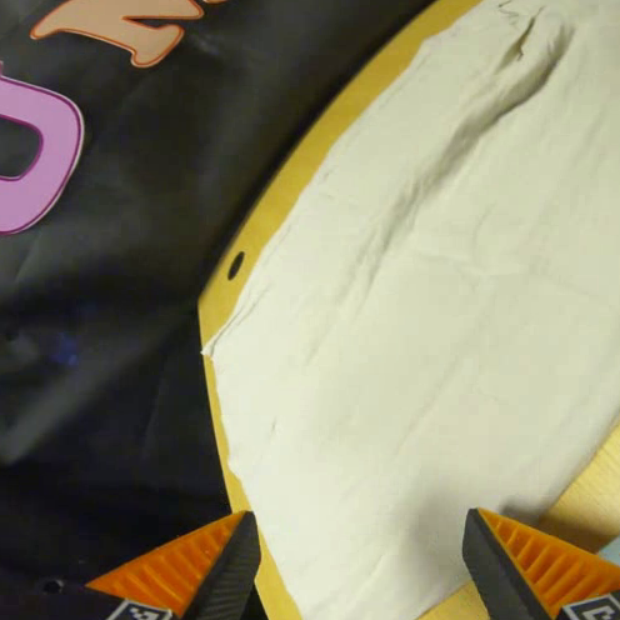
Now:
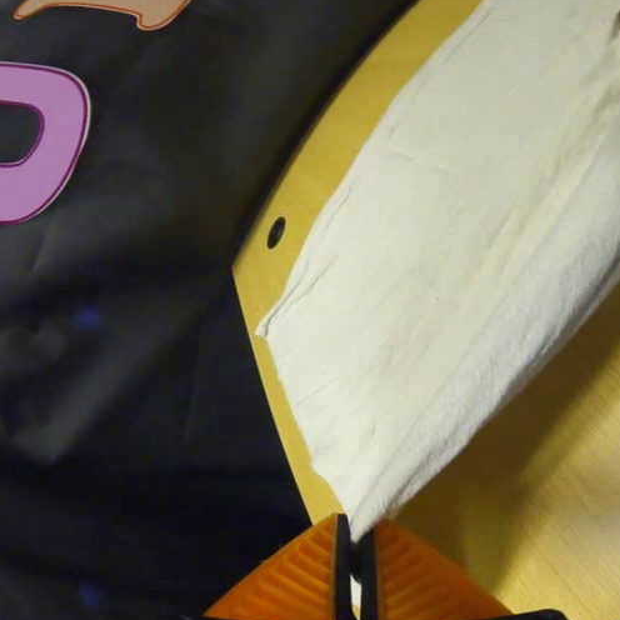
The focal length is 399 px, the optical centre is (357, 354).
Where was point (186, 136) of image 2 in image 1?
[164, 171]
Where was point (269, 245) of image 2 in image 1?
[228, 277]
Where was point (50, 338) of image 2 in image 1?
[25, 344]
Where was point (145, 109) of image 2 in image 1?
[131, 143]
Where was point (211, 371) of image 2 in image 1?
[170, 394]
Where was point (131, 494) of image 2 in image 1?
[84, 504]
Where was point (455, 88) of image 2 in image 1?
[380, 127]
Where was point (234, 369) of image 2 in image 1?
[191, 393]
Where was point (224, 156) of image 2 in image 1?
[196, 192]
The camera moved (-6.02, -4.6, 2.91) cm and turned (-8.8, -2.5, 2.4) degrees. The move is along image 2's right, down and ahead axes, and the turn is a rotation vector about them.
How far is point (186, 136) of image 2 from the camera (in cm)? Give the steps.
In image 1: (164, 171)
Lens distortion: too large to triangulate
Depth by eye: about 46.0 cm
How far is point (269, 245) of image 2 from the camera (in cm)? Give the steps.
In image 1: (228, 277)
Lens distortion: too large to triangulate
Depth by eye: about 54.7 cm
